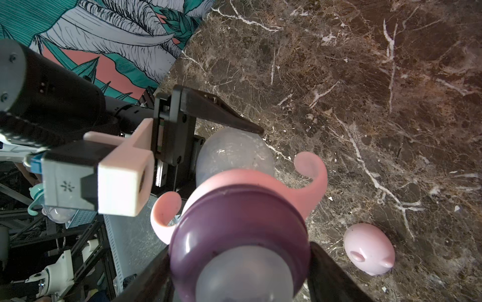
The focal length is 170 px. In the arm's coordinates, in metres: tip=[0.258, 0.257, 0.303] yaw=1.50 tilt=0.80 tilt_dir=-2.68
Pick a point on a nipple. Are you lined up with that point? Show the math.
Nipple: at (245, 277)
Going straight down, the gripper lands at: (239, 252)
Offset right in the image ≈ 0.017 m
Offset up in the image ≈ 0.001 m
Image right, in the arm's axes = (cos(yaw), sin(yaw)) = (cos(1.50), sin(1.50)) = (0.071, 0.997)
Image up, in the arm's axes = (-sin(yaw), cos(yaw)) = (-0.997, 0.071)
Move = offset right × image right + offset up × image up = 0.017 × (0.071, 0.997) + 0.001 × (-0.997, 0.071) = (0.000, 0.017) m
Target = tip + move = (0.258, 0.257) + (0.000, 0.017) = (0.258, 0.274) m
Length of the move = √(0.000² + 0.017²) = 0.017 m
Lined up (within 0.02 m)? 0.017 < 0.02, so yes
